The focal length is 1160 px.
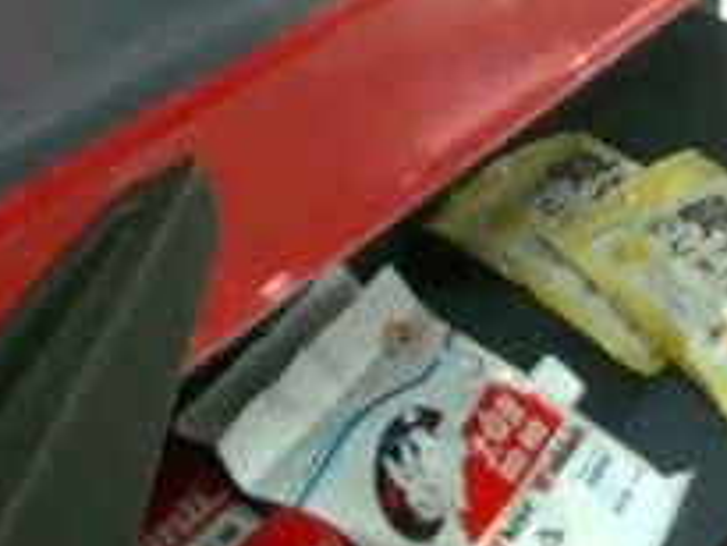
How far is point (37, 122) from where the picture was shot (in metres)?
0.202

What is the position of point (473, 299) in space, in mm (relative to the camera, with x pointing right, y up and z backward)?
(70, -17, -724)

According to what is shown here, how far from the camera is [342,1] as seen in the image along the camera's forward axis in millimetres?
219

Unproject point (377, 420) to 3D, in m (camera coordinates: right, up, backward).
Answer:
(0.010, -0.077, -0.614)

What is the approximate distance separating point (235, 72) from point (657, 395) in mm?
489

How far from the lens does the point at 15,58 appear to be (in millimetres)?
218

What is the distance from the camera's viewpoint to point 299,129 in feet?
0.710

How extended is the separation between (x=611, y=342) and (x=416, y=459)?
0.493 feet

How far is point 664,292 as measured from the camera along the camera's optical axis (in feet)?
2.199

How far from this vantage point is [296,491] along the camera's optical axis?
1.953ft

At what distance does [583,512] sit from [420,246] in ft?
0.797

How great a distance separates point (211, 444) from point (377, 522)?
0.115 meters

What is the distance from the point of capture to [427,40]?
22.7cm

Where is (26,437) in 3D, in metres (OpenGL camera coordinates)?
(-0.024, -0.012, -0.094)

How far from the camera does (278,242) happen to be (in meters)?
0.219

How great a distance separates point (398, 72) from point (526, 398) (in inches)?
16.17

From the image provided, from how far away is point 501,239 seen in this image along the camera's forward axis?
734mm

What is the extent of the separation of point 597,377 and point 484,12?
46.4 cm
